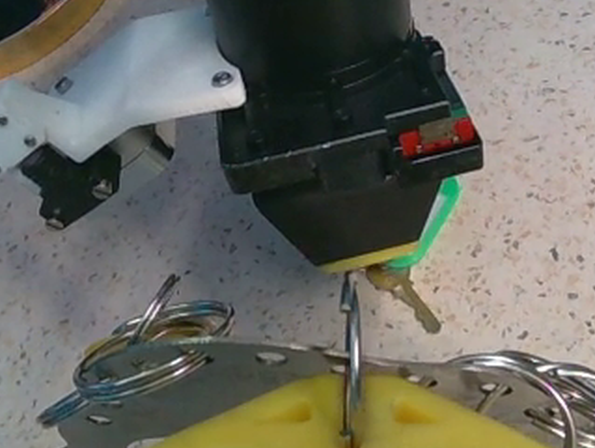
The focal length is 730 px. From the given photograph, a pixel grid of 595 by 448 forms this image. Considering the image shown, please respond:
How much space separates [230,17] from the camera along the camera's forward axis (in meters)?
0.182

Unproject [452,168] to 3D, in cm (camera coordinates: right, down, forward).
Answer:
(4.1, -1.5, 18.9)

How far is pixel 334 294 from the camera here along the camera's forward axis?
0.284 meters

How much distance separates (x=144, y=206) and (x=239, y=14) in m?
0.175

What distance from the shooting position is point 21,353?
0.317 metres

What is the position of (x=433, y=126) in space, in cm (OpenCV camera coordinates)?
(3.5, -2.5, 18.3)

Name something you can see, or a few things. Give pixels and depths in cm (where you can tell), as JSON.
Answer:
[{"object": "keyring", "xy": [353, 353]}, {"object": "green-tagged key", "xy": [441, 215], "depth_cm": 25.1}]

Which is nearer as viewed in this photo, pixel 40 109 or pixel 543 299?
pixel 40 109

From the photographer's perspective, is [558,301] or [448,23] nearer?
[558,301]

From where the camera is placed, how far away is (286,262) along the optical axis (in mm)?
298

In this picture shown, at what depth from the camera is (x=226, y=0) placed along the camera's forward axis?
0.179m

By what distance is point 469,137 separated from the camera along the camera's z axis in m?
0.187

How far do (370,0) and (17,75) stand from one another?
308 millimetres

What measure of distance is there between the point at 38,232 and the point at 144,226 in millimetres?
57

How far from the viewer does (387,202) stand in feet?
0.728

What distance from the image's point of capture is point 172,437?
0.079m

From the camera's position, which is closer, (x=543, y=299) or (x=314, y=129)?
(x=314, y=129)

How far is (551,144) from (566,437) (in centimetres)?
17.7
